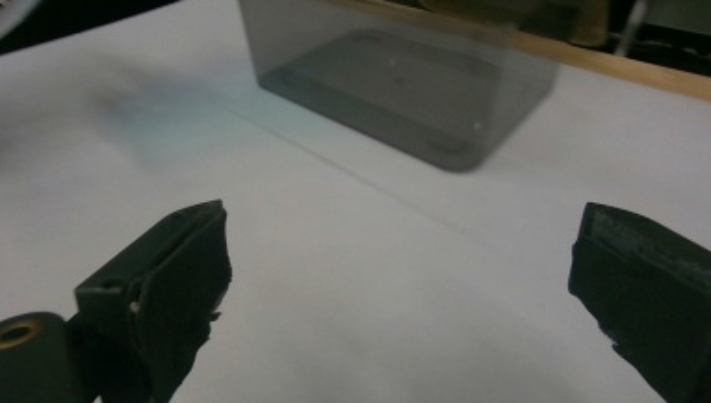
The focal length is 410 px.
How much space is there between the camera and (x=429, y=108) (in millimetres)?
250

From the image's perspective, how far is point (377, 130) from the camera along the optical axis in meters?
0.293

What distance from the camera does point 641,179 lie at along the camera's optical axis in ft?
0.856

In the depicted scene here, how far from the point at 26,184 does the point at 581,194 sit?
14.72 inches

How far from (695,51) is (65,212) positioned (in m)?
1.973

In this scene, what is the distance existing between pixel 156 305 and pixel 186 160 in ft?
0.822

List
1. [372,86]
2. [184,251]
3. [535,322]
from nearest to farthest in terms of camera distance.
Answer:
[184,251]
[535,322]
[372,86]

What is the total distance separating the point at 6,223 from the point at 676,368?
0.332m

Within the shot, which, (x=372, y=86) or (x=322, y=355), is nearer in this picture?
(x=322, y=355)

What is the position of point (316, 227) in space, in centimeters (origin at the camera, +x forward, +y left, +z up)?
(24.2, 2.3, -1.6)

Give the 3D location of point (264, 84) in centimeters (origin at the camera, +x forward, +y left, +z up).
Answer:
(35.8, 8.1, 10.4)

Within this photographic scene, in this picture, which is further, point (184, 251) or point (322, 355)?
point (322, 355)

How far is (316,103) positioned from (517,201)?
17.0cm

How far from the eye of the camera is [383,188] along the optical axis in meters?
0.264

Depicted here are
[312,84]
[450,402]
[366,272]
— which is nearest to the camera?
[450,402]

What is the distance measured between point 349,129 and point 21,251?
22.5cm

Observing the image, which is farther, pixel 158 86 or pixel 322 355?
pixel 158 86

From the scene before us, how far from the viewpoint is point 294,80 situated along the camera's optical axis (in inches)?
12.82

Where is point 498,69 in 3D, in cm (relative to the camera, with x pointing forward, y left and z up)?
(21.9, -7.8, 7.2)

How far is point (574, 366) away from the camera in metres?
0.176

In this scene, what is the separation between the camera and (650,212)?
0.239 metres

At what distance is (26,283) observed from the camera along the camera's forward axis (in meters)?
0.221

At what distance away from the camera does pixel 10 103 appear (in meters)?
0.365
